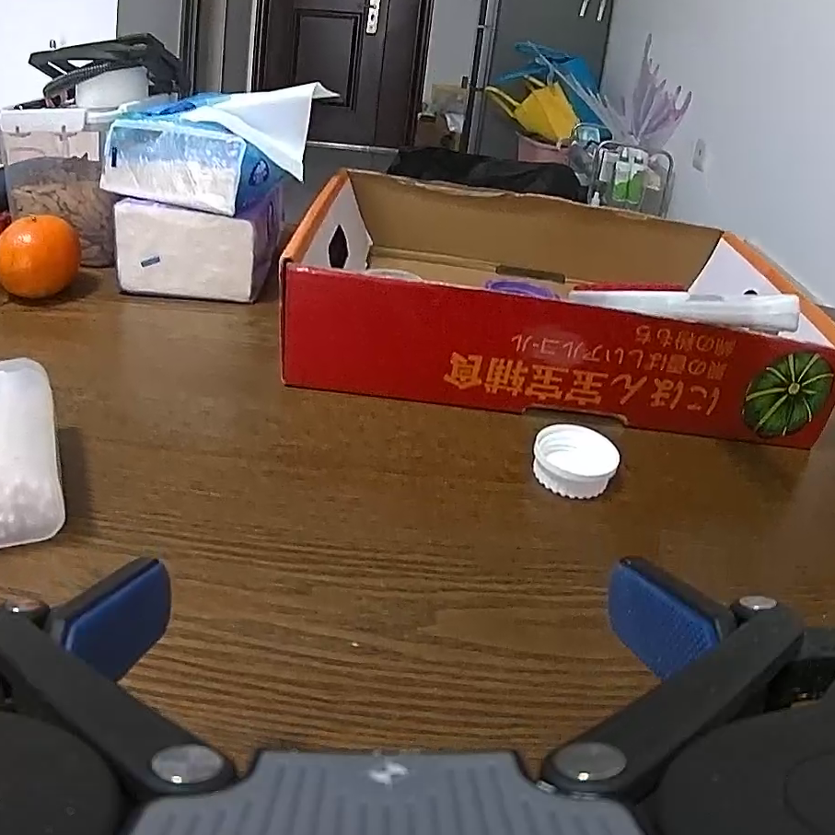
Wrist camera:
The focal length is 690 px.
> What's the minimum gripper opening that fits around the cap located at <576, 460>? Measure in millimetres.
I'd put it at 40 mm.
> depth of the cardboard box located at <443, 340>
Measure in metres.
Looks like 0.347 m.
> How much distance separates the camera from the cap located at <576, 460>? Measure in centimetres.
Close to 31.1 cm.
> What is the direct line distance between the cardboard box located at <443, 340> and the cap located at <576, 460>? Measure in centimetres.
roughly 9.1 cm
